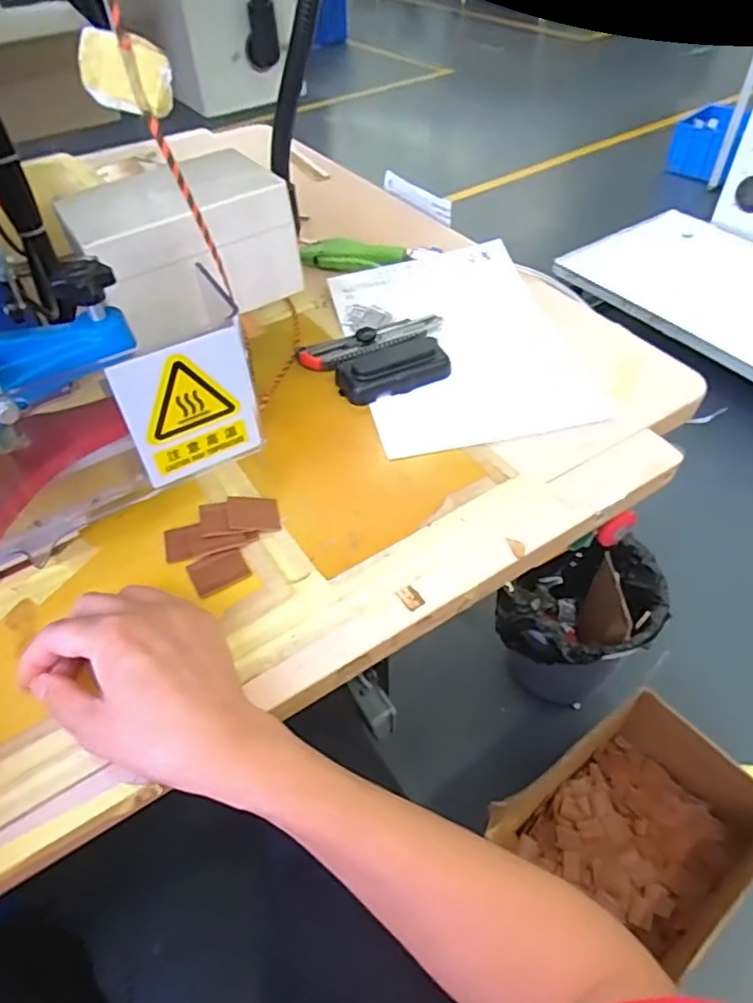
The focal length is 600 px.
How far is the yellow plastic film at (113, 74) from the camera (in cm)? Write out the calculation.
Edge pixels: (79, 72), (172, 72)
Actual size ≈ 4.7 cm
Size in the image = 172 - 79 = 93 px
Depth = focal length × actual size / size in the image = 600 × 4.7 / 93 = 30.3 cm
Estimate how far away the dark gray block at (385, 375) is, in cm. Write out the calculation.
Edge pixels: (338, 391), (444, 352)
Actual size ≈ 10.7 cm
Size in the image = √((444 - 338)² + (391 - 352)²) = 113 px
Depth = focal length × actual size / size in the image = 600 × 10.7 / 113 = 56.8 cm
